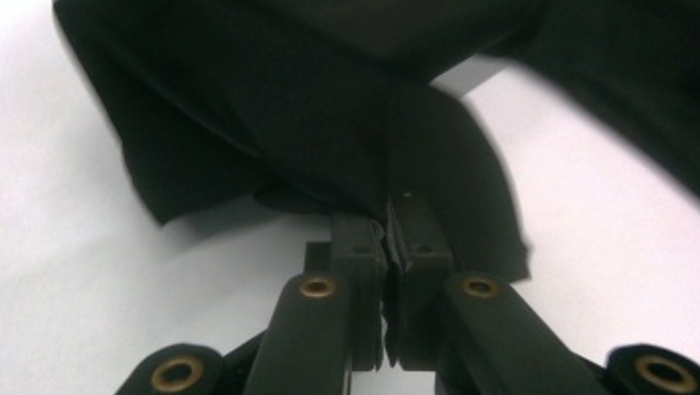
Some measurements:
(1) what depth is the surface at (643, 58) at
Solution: 24.0 centimeters from the camera.
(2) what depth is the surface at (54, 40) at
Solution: 14.1 centimeters from the camera.
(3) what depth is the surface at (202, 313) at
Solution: 12.3 centimeters from the camera.
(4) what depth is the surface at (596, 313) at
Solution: 16.8 centimeters from the camera.
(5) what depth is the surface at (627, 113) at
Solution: 22.0 centimeters from the camera.
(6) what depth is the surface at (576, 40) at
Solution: 22.6 centimeters from the camera.
